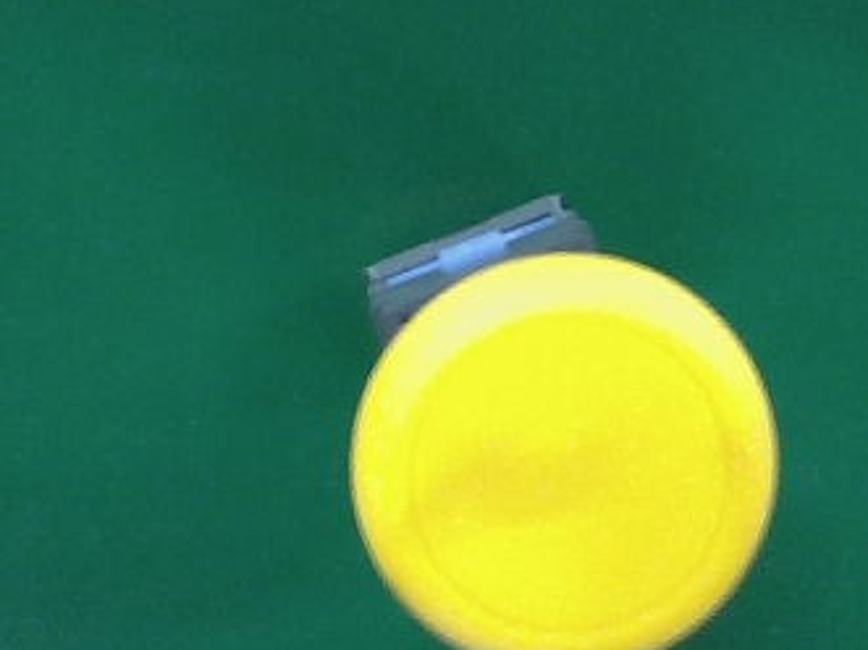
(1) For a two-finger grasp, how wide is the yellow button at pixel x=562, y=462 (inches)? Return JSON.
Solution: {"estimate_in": 2.0}
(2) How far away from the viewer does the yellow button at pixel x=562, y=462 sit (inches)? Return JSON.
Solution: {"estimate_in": 5.5}
